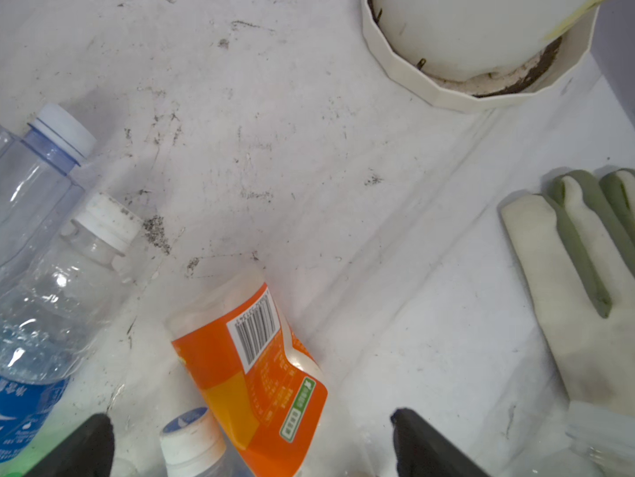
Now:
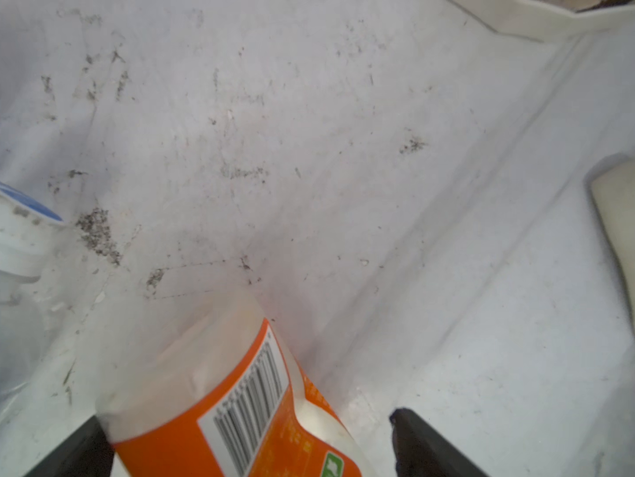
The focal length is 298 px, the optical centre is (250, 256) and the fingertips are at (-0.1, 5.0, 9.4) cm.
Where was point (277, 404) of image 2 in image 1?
[271, 336]
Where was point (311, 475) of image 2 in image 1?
[293, 387]
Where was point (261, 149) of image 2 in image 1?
[268, 179]
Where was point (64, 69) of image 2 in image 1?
[139, 124]
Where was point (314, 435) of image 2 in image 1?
[297, 367]
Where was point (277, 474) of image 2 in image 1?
[271, 380]
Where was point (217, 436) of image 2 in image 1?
[236, 334]
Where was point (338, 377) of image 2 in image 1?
[318, 338]
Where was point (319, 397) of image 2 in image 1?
[302, 348]
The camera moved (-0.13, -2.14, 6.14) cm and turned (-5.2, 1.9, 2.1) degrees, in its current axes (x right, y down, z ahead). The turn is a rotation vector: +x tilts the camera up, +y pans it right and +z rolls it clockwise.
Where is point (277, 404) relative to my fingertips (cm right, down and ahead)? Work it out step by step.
Match in image 1: (271, 336)
Lens distortion: small
Corrected for the turn = (271, 336) rotated by (5.2, -1.9, -2.1) degrees = (263, 307)
Parallax in y = 307 − 404 = -97 px
Pixels from centre = 307 − 256 = 51 px
Depth = (focal length × move down − pixels from centre × move ahead) ÷ parallax = (298 × (-2.14) − 51 × 6.14) ÷ (-97) = (-637.72 − 313.14) ÷ (-97) = -950.86 ÷ (-97) = 9.8 cm
Right of the camera ≈ 0.9 cm
Down from the camera ≈ 4.6 cm
Offset = (right, down, depth) − fingertips = (0.9, 4.6, 9.8) − (-0.1, 5.0, 9.4) = (1.0, -0.4, 0.4) cm
Is that point where the fingertips would close? maybe
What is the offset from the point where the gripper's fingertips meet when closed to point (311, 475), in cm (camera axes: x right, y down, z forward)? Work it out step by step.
Match in image 1: (293, 387)
Lens distortion: small
Corrected for the turn = (293, 387) rotated by (5.2, -1.9, -2.1) degrees = (286, 354)
Parallax in y = 354 − 475 = -121 px
Pixels from centre = 354 − 256 = 98 px
Depth = (focal length × move down − pixels from centre × move ahead) ÷ parallax = (298 × (-2.14) − 98 × 6.14) ÷ (-121) = (-637.72 − 601.72) ÷ (-121) = -1239.44 ÷ (-121) = 10.2 cm
Right of the camera ≈ 2.1 cm
Down from the camera ≈ 7.0 cm
Offset = (right, down, depth) − fingertips = (2.1, 7.0, 10.2) − (-0.1, 5.0, 9.4) = (2.2, 2.0, 0.8) cm
Is that point where the fingertips would close? no
